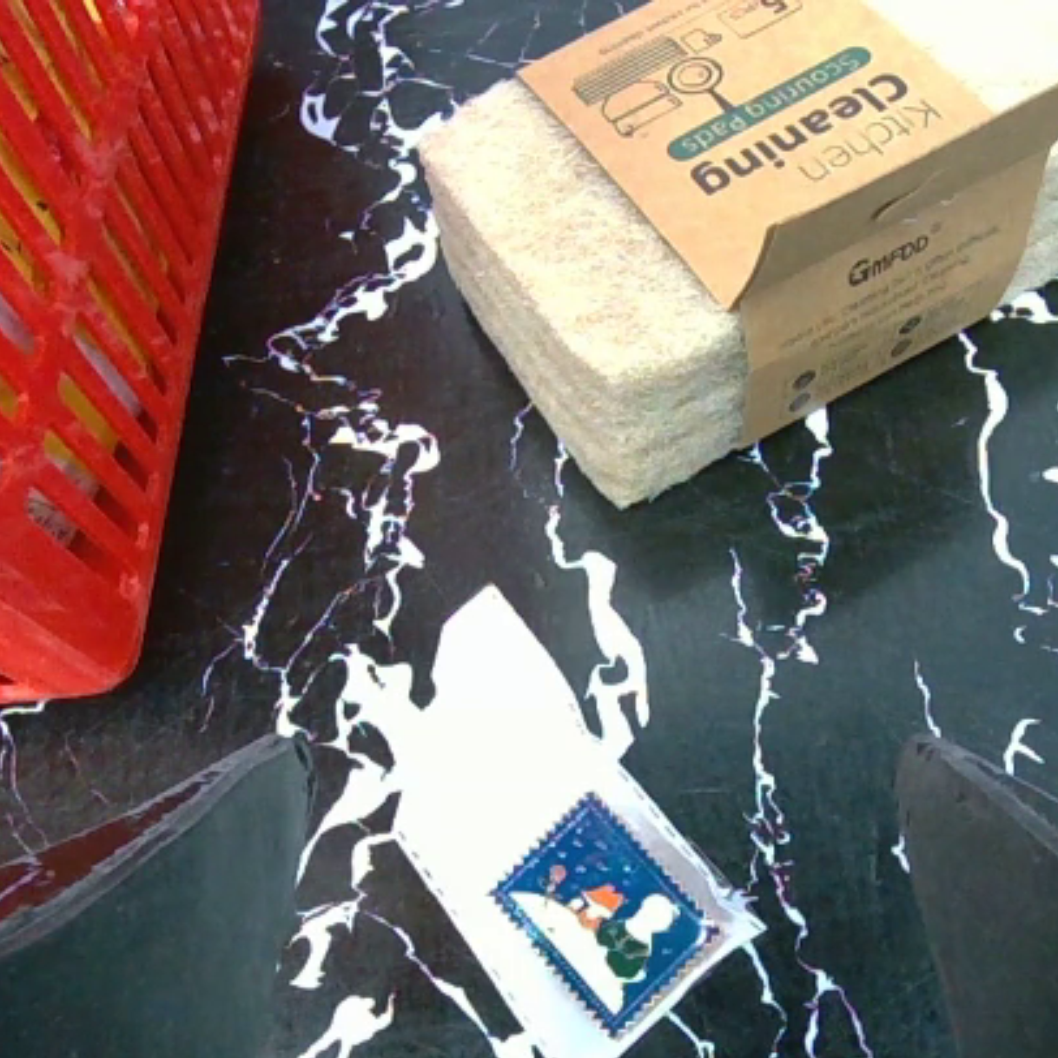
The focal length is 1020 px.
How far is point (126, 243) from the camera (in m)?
0.235
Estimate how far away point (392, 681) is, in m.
0.234
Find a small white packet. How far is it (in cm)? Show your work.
Position in the image: (587, 905)
Edges: (427, 708), (668, 1010)
Apparent size = sqrt((668 - 427)^2 + (1010 - 708)^2) = 386 px
Actual size ≈ 8.0 cm
Distance = focal length * actual size / apparent size = 1020 * 8.0 / 386 = 21.1 cm
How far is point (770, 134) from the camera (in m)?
0.222
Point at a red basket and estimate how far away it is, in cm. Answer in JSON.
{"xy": [1, 170], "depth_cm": 18.5}
